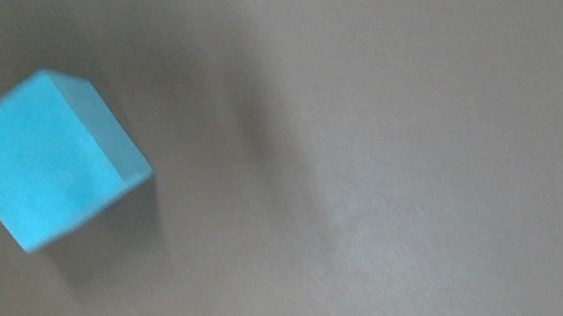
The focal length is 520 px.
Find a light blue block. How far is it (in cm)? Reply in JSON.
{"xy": [49, 157], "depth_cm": 23.3}
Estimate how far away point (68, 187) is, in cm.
23.6
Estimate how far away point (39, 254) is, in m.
0.296
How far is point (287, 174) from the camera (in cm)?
29.8
